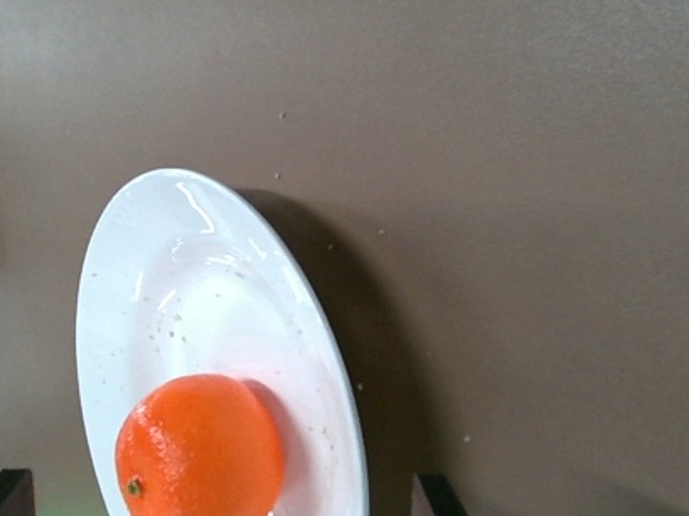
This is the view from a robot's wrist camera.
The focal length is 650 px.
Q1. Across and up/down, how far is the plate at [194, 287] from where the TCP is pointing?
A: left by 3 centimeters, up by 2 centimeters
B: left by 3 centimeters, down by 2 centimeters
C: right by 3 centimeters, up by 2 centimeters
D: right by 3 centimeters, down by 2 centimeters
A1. A: left by 3 centimeters, up by 2 centimeters

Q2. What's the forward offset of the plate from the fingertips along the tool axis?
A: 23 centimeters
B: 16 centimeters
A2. B: 16 centimeters

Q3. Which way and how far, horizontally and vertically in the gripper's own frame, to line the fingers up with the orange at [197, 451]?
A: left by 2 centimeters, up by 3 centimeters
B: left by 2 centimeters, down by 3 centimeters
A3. B: left by 2 centimeters, down by 3 centimeters

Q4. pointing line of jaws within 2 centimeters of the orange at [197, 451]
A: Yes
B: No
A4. B: No

